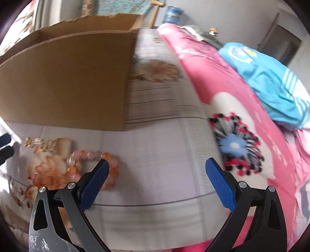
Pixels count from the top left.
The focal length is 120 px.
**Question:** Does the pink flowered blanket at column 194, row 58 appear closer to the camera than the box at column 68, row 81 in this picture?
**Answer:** no

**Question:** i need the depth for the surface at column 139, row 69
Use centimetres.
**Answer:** 21.5

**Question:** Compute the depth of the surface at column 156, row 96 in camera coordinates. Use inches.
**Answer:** 6.8

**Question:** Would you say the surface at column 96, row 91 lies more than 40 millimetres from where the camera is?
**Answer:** yes

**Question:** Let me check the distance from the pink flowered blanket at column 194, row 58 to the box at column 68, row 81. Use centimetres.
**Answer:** 32.4

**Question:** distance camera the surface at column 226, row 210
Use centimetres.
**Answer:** 8.8

